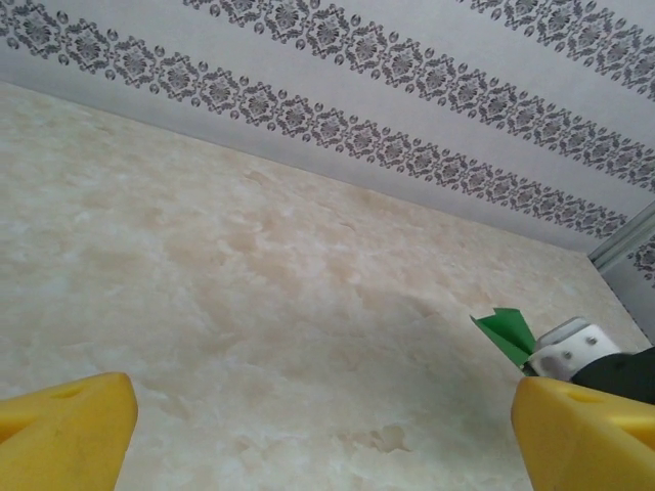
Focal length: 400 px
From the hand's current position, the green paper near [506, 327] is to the right.
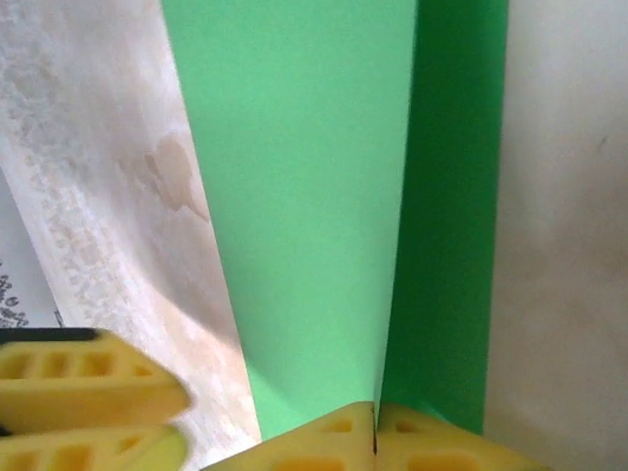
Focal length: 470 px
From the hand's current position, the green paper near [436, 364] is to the right.
